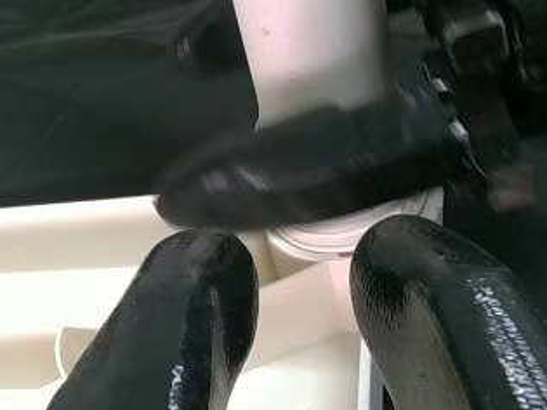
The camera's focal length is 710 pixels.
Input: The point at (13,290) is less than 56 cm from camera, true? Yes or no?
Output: yes
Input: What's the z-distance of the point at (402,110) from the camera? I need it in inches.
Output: Approximately 6.0 in.
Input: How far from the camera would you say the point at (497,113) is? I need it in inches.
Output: 5.8 in from the camera.
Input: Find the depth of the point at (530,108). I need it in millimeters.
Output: 157 mm or so.
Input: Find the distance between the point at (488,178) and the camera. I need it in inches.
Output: About 5.9 in.
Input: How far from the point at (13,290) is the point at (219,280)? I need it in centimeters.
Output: Estimated: 17.5 cm.
